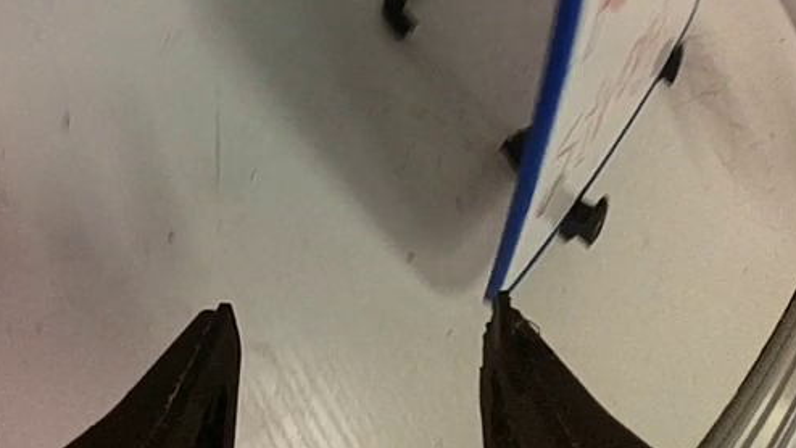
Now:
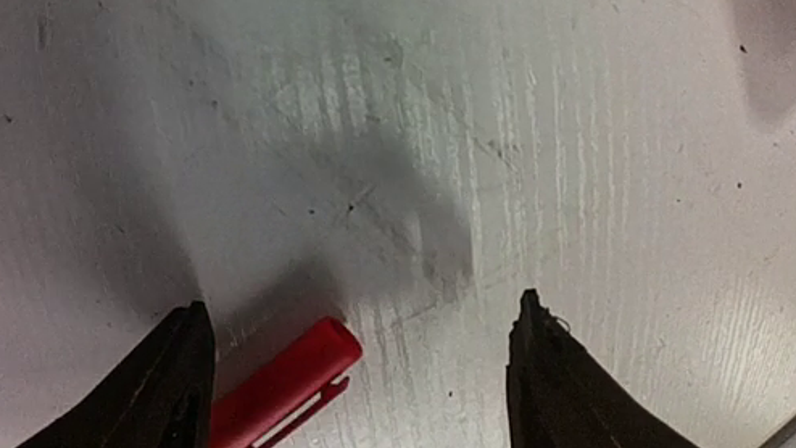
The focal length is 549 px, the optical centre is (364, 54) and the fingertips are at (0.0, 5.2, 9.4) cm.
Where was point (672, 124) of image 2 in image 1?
[366, 313]
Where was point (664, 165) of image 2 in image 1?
[372, 336]
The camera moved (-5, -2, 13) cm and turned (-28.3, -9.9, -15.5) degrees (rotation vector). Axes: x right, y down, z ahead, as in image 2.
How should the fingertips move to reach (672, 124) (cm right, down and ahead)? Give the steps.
In image 1: (366, 313)
Lens distortion: too large to triangulate
Estimated depth ≈ 12.6 cm
Right of the camera ≈ 8.0 cm
Down from the camera ≈ 1.8 cm
From the fingertips = (right, down, depth) − fingertips = (8.0, 1.8, 12.6) − (0.0, 5.2, 9.4) = (8.0, -3.4, 3.2) cm
Would the fingertips close on that exact spot? no
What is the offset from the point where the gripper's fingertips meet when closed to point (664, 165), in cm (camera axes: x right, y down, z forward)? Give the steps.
In image 1: (372, 336)
Lens distortion: too large to triangulate
Estimated depth ≈ 12.7 cm
Right of the camera ≈ 7.8 cm
Down from the camera ≈ 2.9 cm
From the fingertips = (right, down, depth) − fingertips = (7.8, 2.9, 12.7) − (0.0, 5.2, 9.4) = (7.8, -2.3, 3.3) cm
Would the fingertips close on that exact spot? no
